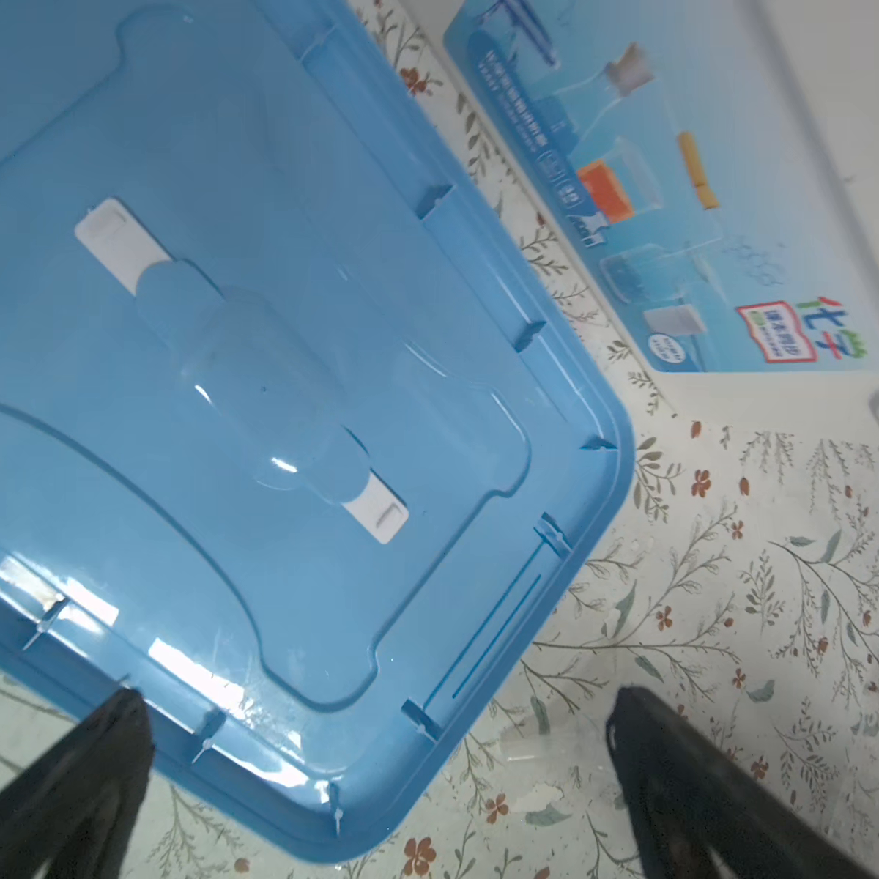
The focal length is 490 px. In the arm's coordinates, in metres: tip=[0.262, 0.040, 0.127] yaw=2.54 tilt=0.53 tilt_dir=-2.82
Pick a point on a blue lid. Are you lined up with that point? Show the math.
Blue lid: pixel (162, 376)
Spot straight below the gripper: (286, 550)
Offset right in the image ≈ -0.046 m
Offset up in the image ≈ 0.067 m
Image right, in the arm's axes = (cos(yaw), sin(yaw)) = (cos(2.54), sin(2.54)) = (-0.824, 0.566)
Image up, in the arm's axes = (-sin(yaw), cos(yaw)) = (-0.566, -0.824)
Move = offset right × image right + offset up × image up = -0.046 × (-0.824, 0.566) + 0.067 × (-0.566, -0.824) = (0.000, -0.081) m
Target = tip + move = (0.262, 0.040) + (0.000, -0.081) = (0.262, -0.041) m
Length of the move = √(0.000² + (-0.081)²) = 0.081 m
Lined up (within 0.02 m)? 0.081 ≥ 0.02, so no
